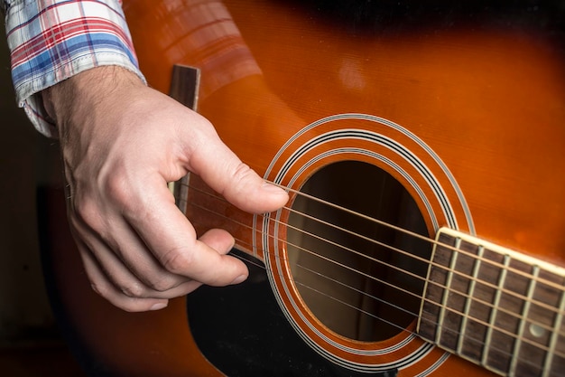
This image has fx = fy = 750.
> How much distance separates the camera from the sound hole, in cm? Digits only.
45
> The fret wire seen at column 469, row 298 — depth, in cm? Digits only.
33
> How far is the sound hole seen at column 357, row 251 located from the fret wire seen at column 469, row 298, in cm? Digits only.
13
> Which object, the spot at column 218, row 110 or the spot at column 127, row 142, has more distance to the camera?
spot at column 218, row 110
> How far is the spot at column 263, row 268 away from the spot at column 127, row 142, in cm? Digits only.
10
